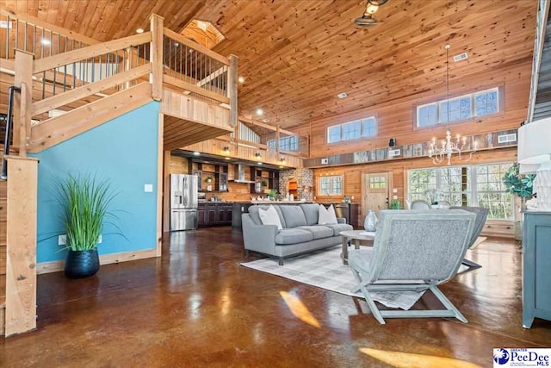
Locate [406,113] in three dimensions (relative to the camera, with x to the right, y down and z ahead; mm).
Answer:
(4367, -2348, 8680)

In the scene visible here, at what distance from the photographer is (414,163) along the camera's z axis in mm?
8453

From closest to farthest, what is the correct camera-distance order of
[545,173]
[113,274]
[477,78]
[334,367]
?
[334,367]
[545,173]
[113,274]
[477,78]

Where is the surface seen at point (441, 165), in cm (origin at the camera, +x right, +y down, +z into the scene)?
(507, -58, 798)

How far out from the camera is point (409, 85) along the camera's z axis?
798 centimetres

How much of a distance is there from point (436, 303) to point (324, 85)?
7247 mm

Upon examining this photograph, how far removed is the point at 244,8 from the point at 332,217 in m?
4.76

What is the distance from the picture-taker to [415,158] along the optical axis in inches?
329

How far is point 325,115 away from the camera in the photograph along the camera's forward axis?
10.6 metres

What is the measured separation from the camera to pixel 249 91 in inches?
355

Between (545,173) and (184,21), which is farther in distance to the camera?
(184,21)

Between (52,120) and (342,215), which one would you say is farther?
(342,215)

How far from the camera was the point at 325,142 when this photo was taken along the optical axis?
10773mm

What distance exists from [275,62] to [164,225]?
5569mm

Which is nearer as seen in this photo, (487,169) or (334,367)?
(334,367)

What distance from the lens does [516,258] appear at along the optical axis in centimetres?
445

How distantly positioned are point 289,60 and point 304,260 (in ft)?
17.9

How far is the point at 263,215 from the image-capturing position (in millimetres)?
4344

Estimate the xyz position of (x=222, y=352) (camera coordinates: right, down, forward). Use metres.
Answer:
(-0.34, 1.07, 1.66)

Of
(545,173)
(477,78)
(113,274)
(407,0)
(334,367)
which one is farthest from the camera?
(477,78)

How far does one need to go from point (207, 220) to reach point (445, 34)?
26.8 ft

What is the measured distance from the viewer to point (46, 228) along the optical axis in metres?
3.29

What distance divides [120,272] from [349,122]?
9031 millimetres
